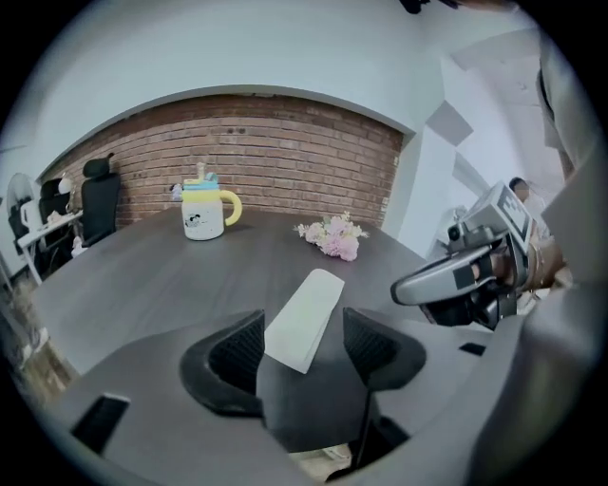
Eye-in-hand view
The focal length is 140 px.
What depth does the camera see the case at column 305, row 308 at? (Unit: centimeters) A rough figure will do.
18

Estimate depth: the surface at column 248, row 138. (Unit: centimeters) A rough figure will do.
69

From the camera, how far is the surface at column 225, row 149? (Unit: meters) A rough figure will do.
0.69

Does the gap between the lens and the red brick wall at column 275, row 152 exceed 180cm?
No

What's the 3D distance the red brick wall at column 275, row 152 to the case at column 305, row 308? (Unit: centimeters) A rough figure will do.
85

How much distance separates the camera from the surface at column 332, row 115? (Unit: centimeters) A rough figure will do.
69

